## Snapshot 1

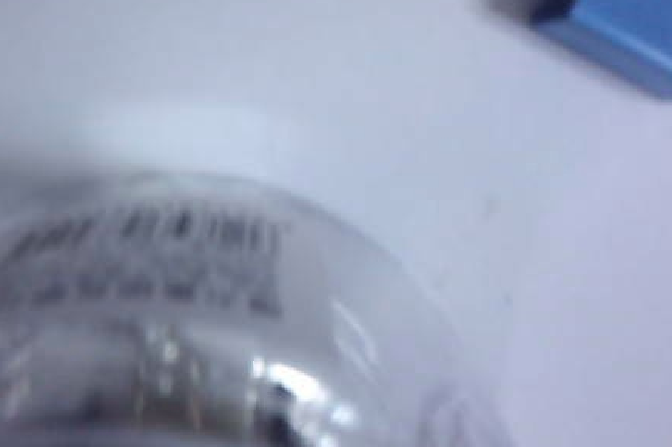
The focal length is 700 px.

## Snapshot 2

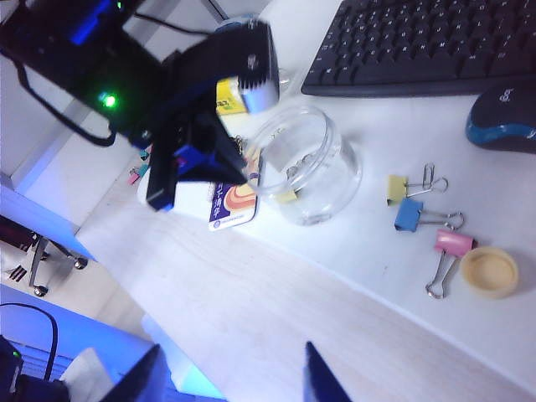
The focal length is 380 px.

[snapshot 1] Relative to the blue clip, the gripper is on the left.
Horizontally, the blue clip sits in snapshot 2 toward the right.
